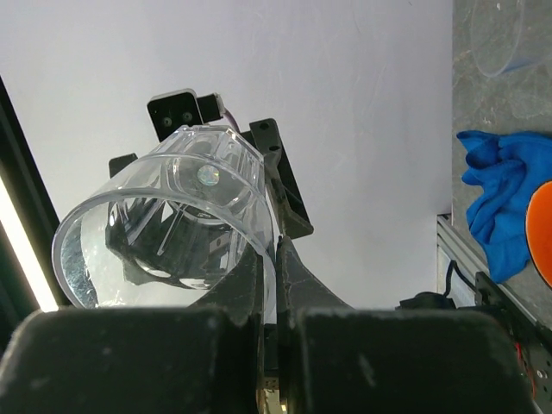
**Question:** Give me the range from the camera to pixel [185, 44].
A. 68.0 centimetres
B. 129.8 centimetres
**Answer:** A.

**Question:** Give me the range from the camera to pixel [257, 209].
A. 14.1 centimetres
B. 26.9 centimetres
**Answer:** A.

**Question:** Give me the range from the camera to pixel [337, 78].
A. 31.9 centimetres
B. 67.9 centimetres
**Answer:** B.

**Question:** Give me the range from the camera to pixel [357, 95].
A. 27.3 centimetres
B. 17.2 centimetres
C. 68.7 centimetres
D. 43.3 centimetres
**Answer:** C.

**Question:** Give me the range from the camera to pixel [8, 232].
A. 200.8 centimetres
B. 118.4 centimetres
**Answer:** A.

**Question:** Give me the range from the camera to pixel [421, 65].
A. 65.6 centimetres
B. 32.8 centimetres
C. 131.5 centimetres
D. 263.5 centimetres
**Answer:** A.

